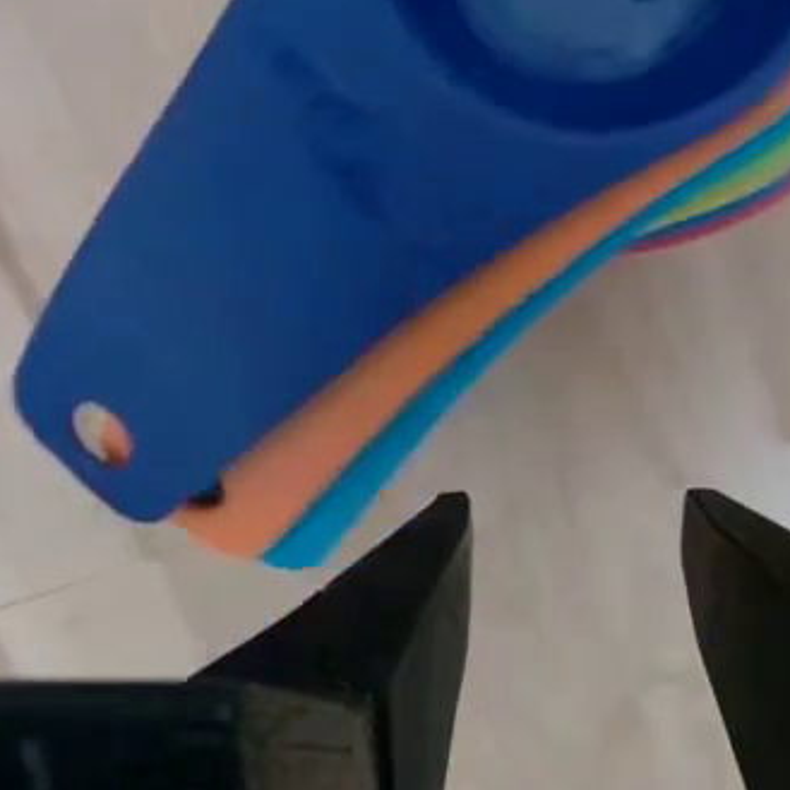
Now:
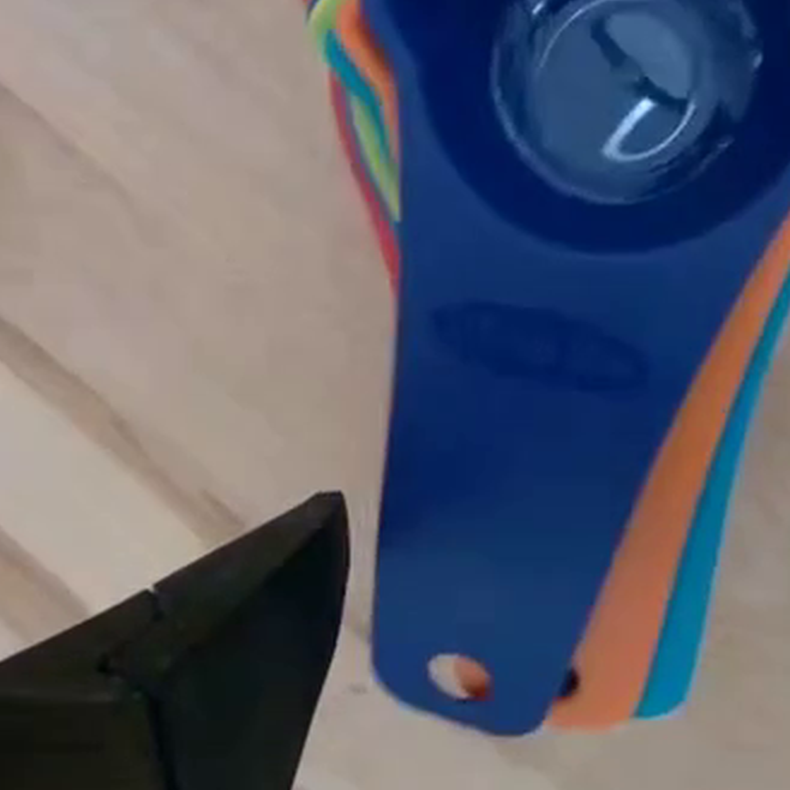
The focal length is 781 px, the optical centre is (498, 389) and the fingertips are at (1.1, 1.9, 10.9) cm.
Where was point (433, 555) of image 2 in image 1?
[119, 289]
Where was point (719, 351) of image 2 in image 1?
[522, 253]
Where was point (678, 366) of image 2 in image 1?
[474, 244]
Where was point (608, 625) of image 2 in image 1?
[272, 459]
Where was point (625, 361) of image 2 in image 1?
[423, 208]
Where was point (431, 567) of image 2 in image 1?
[112, 302]
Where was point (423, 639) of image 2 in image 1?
[78, 379]
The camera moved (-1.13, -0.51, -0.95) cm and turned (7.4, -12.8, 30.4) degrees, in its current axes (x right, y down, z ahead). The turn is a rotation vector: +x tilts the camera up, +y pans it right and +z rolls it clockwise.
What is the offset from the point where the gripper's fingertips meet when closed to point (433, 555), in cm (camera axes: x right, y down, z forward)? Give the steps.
Same point in image 1: (119, 289)
Lens distortion: small
With the camera's turn undone = (119, 289) rotated by (-7.4, 12.8, -30.4) degrees = (334, 537)
Shift in x = 334 - 433 = -99 px
Pixels from centre = 334 - 498 = -164 px
Depth = (focal length * move right - pixels from centre * move ahead) / shift = (781 * (-1.13) - (-164) * (-0.95)) / (-99) = (-882.53 - 155.8) / (-99) = -1038.33 / (-99) = 10.5 cm
Right of the camera = (x - centre x) * depth / focal length = (433 - 498) * 10.5 / 781 = -0.9 cm
Down from the camera = (y - centre y) * depth / focal length = (555 - 389) * 10.5 / 781 = 2.2 cm
Offset = (right, down, depth) - fingertips = (-0.9, 2.2, 10.5) - (1.1, 1.9, 10.9) = (-2.0, 0.3, -0.4) cm
Is that point where the fingertips would close? yes
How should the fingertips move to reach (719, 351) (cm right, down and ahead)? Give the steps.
Same point in image 1: (522, 253)
Lens distortion: small
With the camera's turn undone = (522, 253) rotated by (-7.4, 12.8, -30.4) degrees = (643, 310)
Shift in x = 643 - 719 = -76 px
Pixels from centre = 643 - 498 = 145 px
Depth = (focal length * move right - pixels from centre * move ahead) / shift = (781 * (-1.13) - 145 * (-0.95)) / (-76) = (-882.53 - (-137.75)) / (-76) = -744.78 / (-76) = 9.8 cm
Right of the camera = (x - centre x) * depth / focal length = (719 - 498) * 9.8 / 781 = 2.8 cm
Down from the camera = (y - centre y) * depth / focal length = (351 - 389) * 9.8 / 781 = -0.5 cm
Offset = (right, down, depth) - fingertips = (2.8, -0.5, 9.8) - (1.1, 1.9, 10.9) = (1.7, -2.4, -1.1) cm
Is that point where the fingertips would close? no
